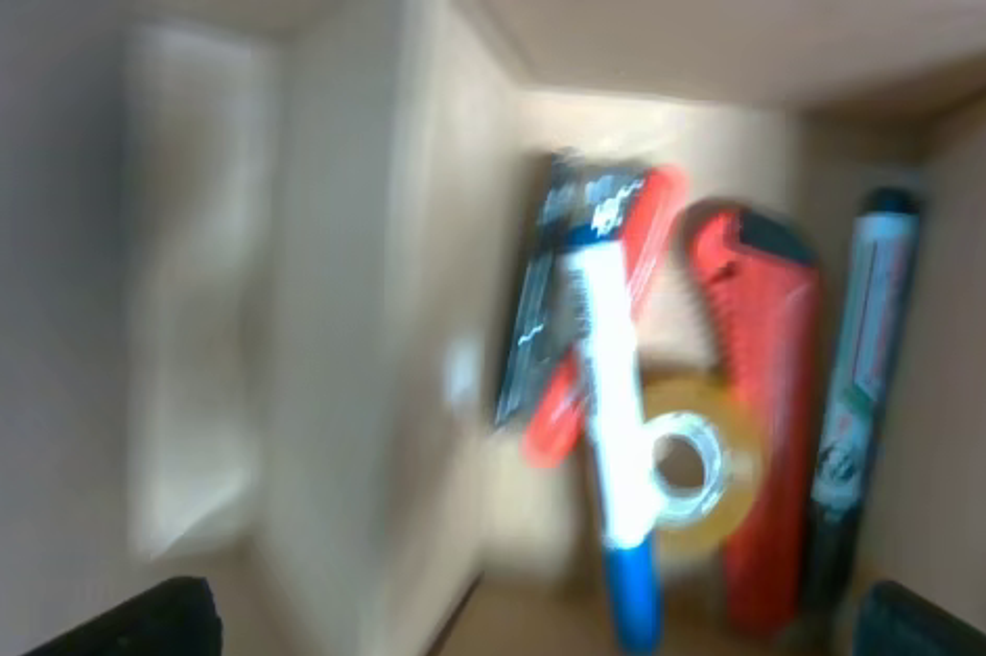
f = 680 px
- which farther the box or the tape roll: the tape roll
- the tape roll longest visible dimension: 5.9cm
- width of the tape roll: 3.6cm
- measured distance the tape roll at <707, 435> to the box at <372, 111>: 14.3cm
